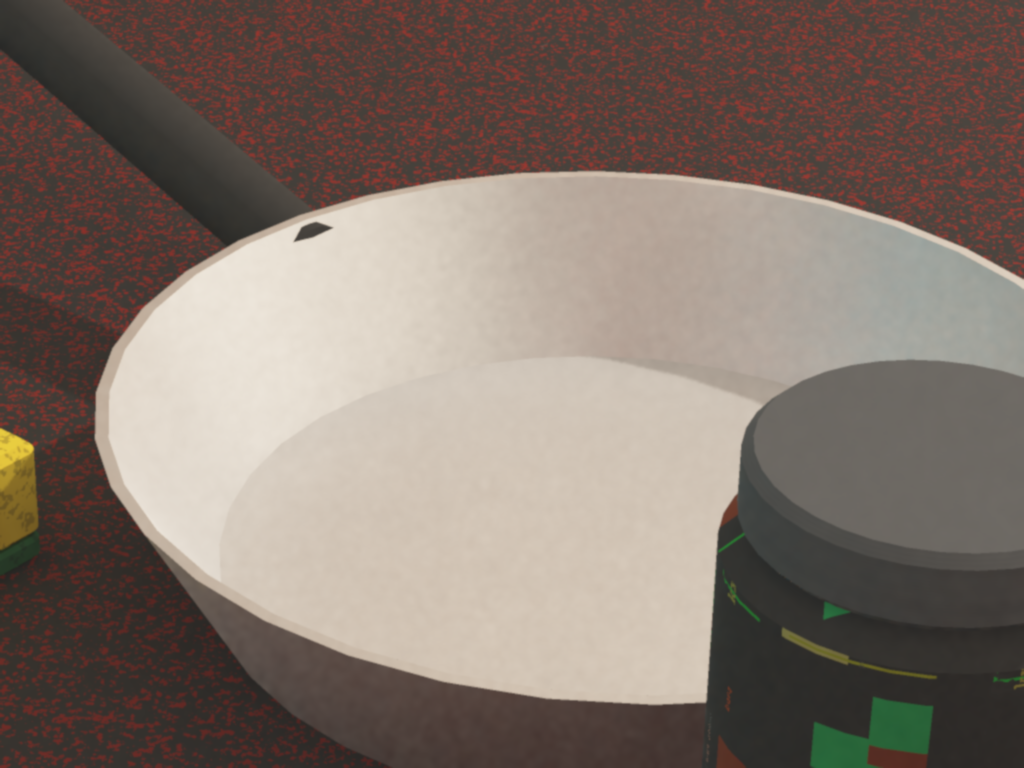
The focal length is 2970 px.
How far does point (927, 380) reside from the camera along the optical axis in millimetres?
523

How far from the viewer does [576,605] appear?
0.680m

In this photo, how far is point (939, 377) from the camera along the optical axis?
20.61 inches

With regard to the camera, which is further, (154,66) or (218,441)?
(154,66)

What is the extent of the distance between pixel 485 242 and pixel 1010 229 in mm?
174

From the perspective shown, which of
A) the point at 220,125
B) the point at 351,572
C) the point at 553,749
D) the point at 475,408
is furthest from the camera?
the point at 220,125

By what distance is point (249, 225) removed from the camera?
0.761 metres

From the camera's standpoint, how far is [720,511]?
716mm

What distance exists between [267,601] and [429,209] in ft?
0.456

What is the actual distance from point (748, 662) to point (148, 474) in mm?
213

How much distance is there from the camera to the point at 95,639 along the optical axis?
0.670 m

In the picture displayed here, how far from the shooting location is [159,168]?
0.783 meters

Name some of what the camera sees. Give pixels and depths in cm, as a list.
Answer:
- pan (478, 419): 75.2 cm

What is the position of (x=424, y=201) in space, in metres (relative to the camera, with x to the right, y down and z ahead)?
(-0.023, -0.048, 0.773)

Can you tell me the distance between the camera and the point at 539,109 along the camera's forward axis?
0.928 metres

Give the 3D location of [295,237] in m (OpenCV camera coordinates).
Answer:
(-0.055, -0.037, 0.753)

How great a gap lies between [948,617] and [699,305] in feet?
1.011

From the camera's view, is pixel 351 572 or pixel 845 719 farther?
pixel 351 572
